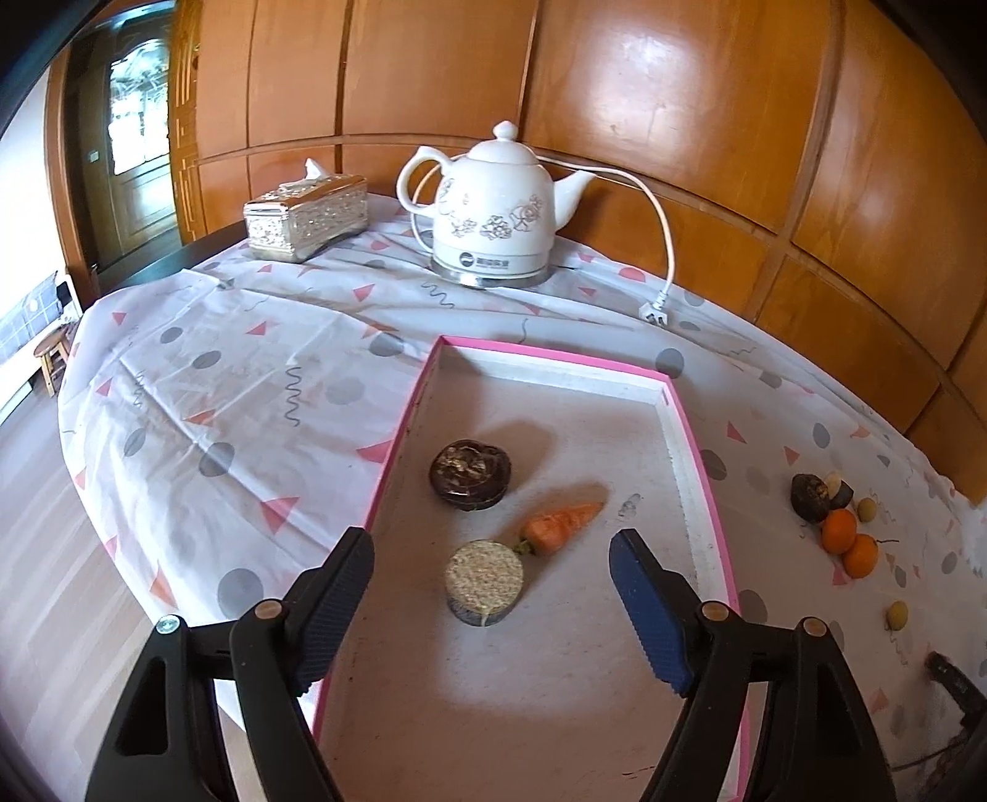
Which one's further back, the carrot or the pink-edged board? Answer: The carrot
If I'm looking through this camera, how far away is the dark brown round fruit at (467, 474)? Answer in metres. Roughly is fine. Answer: 0.20 m
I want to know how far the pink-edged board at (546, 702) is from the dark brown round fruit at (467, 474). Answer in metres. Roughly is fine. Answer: 0.12 m
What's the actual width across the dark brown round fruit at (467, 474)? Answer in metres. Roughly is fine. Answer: 0.04 m
